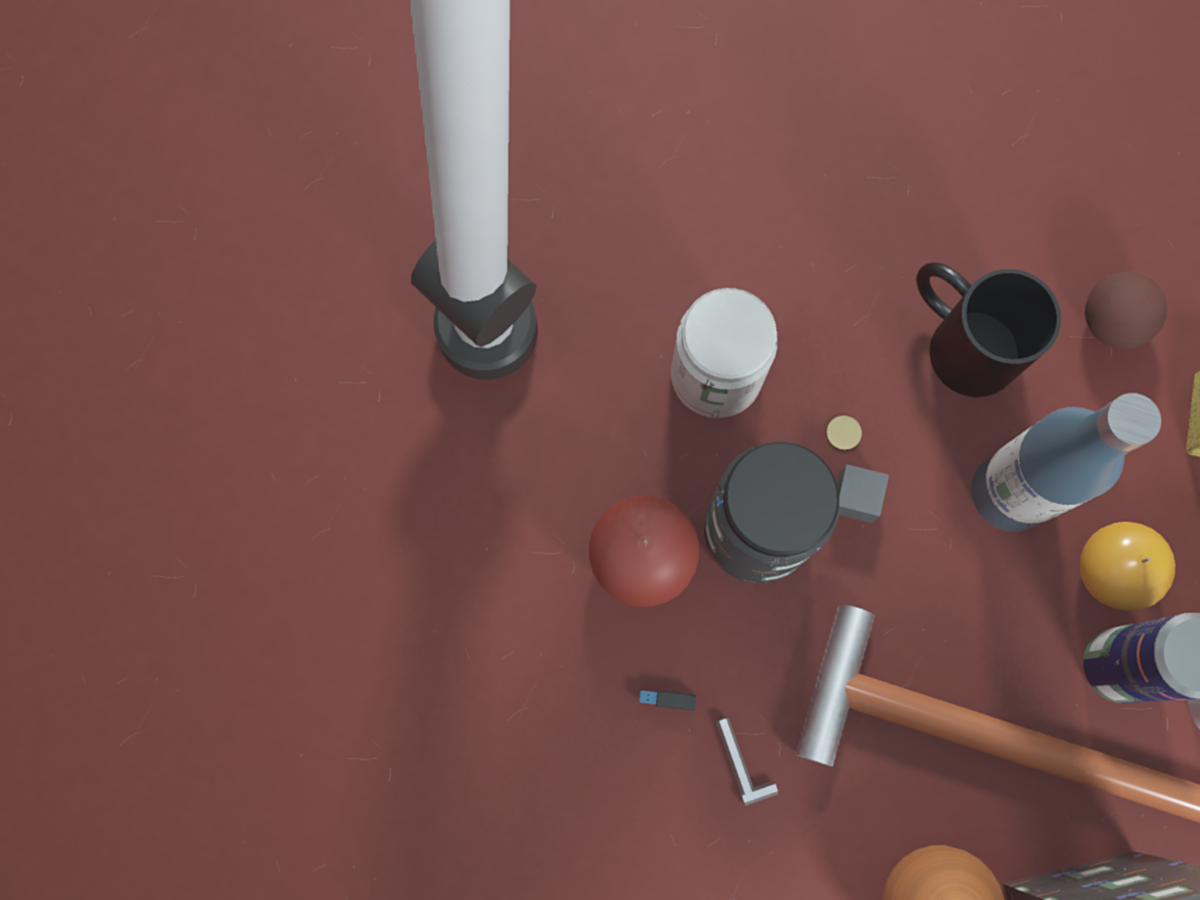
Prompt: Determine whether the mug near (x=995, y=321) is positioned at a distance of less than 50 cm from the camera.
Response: No

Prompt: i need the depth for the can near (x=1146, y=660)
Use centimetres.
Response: Approximately 82.9 cm

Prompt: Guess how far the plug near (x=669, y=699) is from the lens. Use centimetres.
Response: Approximately 92.7 cm

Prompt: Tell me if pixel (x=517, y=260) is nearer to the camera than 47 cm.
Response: No

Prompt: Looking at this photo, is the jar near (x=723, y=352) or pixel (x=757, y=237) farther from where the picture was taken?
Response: Pixel (x=757, y=237)

